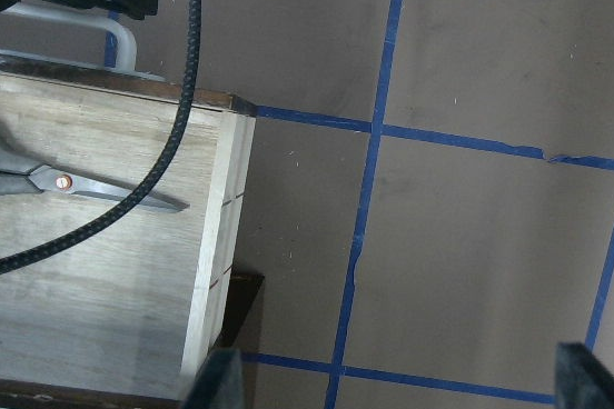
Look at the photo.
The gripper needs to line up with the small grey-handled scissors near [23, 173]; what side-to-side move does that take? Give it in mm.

239 to the left

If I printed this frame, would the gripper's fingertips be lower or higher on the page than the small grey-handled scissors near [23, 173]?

lower

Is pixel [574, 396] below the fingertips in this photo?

yes

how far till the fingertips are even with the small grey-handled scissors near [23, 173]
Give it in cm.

19.1

